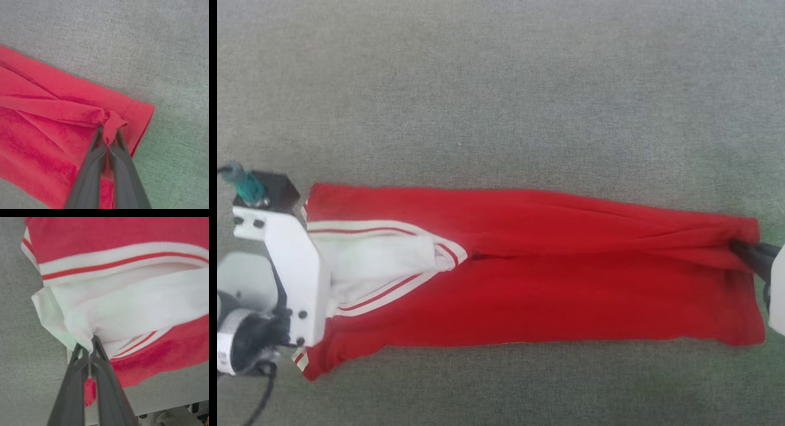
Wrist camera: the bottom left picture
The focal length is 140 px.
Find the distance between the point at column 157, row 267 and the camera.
About 4.9 inches from the camera.
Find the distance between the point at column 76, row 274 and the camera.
About 4.2 inches from the camera.
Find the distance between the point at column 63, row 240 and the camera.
About 4.0 inches from the camera.
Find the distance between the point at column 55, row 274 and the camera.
About 4.1 inches from the camera.
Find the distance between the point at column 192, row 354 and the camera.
About 6.6 inches from the camera.
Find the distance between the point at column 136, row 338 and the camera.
About 5.5 inches from the camera.
